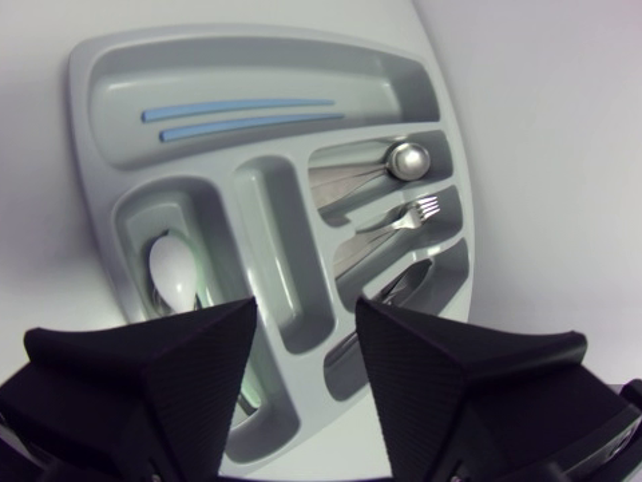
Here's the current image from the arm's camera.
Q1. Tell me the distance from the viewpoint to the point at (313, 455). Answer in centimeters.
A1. 24.8 centimeters.

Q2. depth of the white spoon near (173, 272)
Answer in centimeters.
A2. 15.1 centimeters.

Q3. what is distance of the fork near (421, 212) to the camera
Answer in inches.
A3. 13.2 inches.

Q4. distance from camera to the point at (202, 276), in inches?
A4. 6.9 inches.

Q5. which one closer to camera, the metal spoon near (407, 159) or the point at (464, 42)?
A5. The metal spoon near (407, 159).

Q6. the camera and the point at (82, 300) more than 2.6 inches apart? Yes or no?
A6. Yes.

